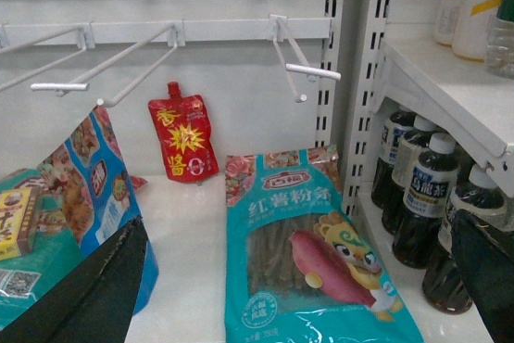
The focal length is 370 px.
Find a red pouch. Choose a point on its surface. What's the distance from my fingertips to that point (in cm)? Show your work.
Where the fingertips would meet: at (294, 235), depth ≈ 10.0 cm
Red pouch: at (179, 118), depth ≈ 63.0 cm
Ahead = object depth - fingertip depth = 63.0 - 10.0 = 53.0 cm
Right of the fingertips ≈ -14.9 cm
Down from the fingertips ≈ -7.9 cm
Distance = sqrt(ahead^2 + right^2 + down^2) = sqrt(53.0^2 + (-14.9)^2 + (-7.9)^2) = 55.6 cm
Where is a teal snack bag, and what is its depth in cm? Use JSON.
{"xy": [313, 297], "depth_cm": 40.5}
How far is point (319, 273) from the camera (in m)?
0.43
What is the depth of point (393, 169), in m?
0.60
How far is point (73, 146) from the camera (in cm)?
35.1
